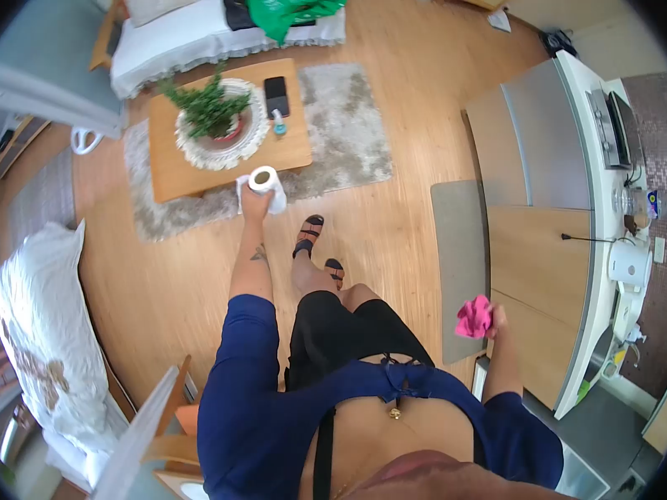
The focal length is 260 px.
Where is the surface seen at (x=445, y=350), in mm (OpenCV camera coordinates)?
(713, 627, 1419)

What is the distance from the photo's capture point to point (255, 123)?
76.1 centimetres

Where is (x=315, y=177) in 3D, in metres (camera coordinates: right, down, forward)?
(-0.082, -0.337, 1.161)

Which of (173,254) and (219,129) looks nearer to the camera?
(219,129)

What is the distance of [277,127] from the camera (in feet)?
2.302

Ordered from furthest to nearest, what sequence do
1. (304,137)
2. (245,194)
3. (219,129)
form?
(304,137), (219,129), (245,194)

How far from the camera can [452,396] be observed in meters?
0.238

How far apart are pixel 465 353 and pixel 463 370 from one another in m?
0.125

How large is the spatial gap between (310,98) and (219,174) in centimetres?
66.4

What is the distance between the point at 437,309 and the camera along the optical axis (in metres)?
1.374

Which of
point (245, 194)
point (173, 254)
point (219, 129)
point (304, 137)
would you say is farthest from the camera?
point (173, 254)

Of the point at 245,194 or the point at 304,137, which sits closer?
the point at 245,194

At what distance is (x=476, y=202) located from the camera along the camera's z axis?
4.204 feet

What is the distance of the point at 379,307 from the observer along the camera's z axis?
73.7 centimetres

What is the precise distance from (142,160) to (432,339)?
193.3 cm

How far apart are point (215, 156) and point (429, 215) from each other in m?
1.052

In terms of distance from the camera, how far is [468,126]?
116.1cm

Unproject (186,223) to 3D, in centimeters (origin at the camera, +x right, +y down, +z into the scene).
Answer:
(-72.7, -13.7, 111.6)

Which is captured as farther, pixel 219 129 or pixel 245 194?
pixel 219 129

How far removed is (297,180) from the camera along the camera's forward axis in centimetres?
116.2

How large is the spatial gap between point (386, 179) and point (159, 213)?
3.796ft

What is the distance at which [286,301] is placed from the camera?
1.250 metres

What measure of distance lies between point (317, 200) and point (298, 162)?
15.96 inches
